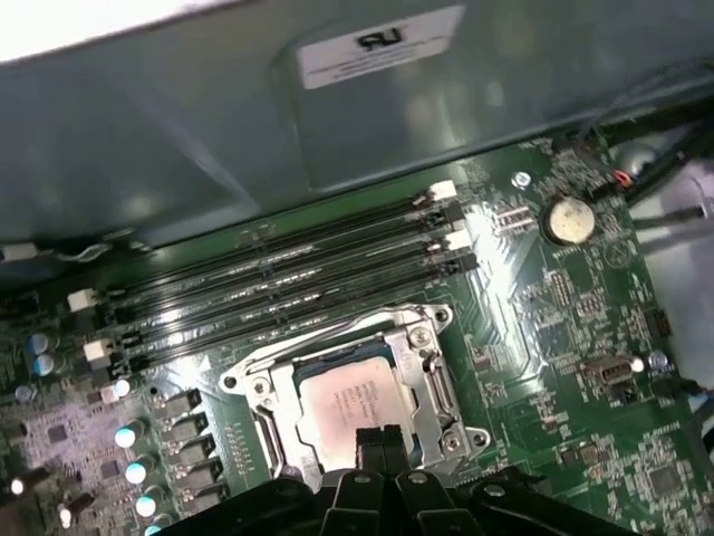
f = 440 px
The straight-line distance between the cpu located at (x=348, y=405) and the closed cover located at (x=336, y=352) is 0.9 inches.
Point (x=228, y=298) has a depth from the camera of 7.4 inches.
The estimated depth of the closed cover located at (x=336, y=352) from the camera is 7.2 inches.
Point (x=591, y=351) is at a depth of 7.7 inches.
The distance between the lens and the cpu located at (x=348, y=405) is 7.1 inches.
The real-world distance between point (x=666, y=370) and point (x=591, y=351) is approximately 1.4 inches.
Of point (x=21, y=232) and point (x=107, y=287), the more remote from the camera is point (x=107, y=287).
